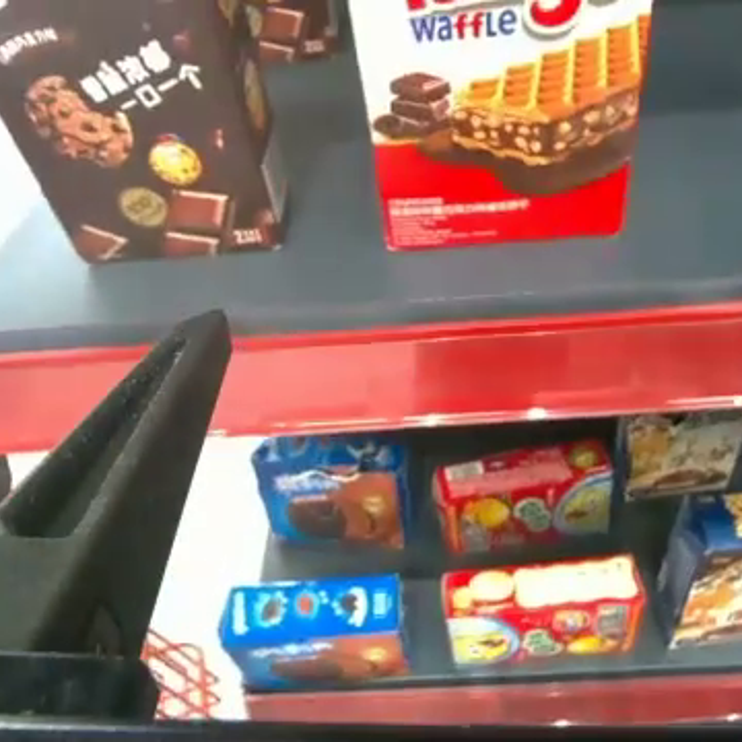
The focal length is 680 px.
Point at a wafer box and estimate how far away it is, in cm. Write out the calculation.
Position in the image: (503, 114)
Opposite edges: (372, 125), (635, 125)
Size in pixels = 635 - 372 = 263 px
Actual size ≈ 9.1 cm
Distance from the camera = focal length * actual size / size in pixels = 680 * 9.1 / 263 = 23.5 cm
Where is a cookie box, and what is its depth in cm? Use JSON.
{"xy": [130, 124], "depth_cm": 24.0}
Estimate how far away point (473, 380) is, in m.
0.257
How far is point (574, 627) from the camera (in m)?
0.514
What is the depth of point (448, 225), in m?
0.261
